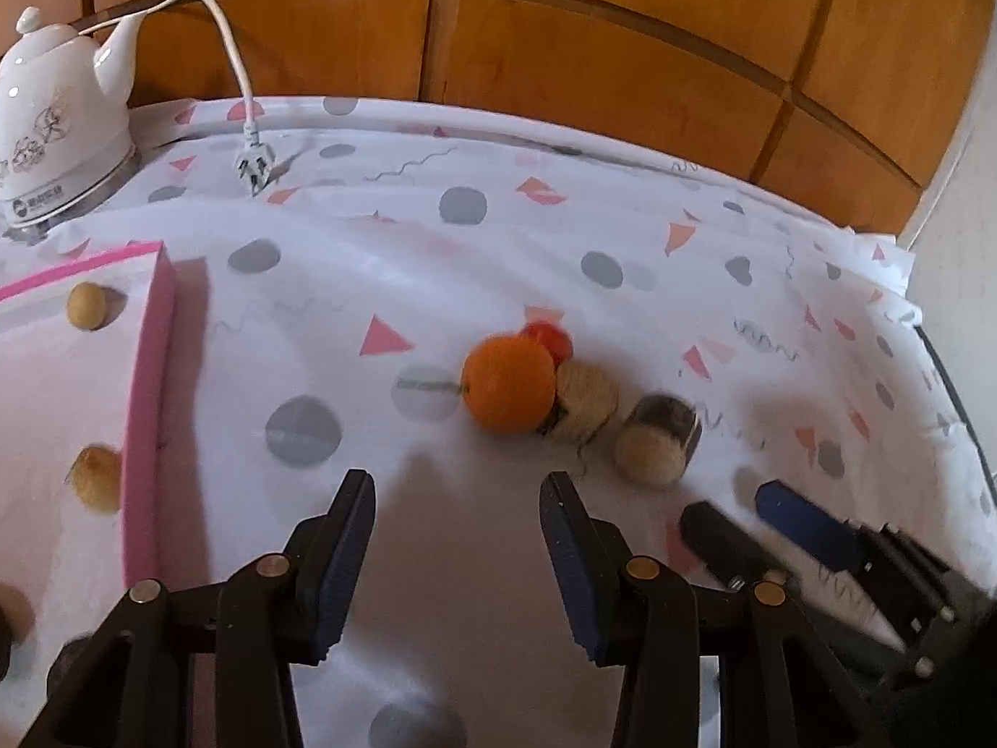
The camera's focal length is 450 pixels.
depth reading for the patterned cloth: 26.2cm
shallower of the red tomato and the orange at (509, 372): the orange
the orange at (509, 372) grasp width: 3.7cm
